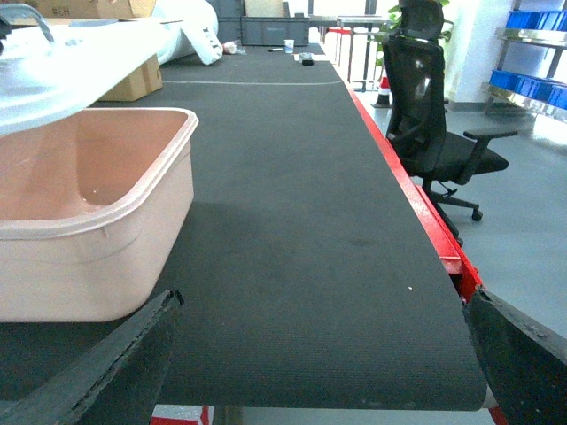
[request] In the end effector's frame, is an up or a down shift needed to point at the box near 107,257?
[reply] down
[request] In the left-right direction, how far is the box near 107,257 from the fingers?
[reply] left: 6.6 inches
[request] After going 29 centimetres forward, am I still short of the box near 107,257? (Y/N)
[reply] N
